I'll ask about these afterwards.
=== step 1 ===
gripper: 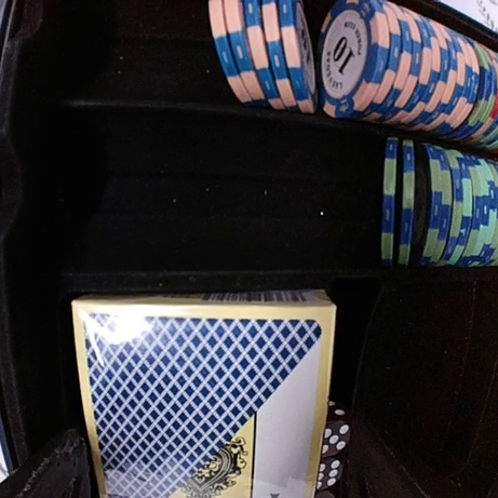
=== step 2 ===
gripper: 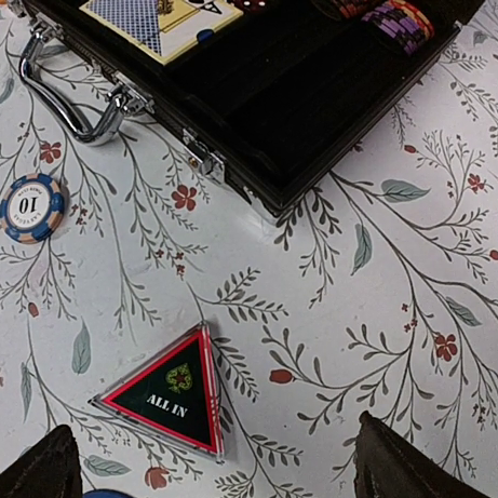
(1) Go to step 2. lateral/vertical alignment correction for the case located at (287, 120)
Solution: 1.5 in right, 3.0 in up
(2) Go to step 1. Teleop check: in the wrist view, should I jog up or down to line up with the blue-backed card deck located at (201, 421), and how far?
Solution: 0.5 in up
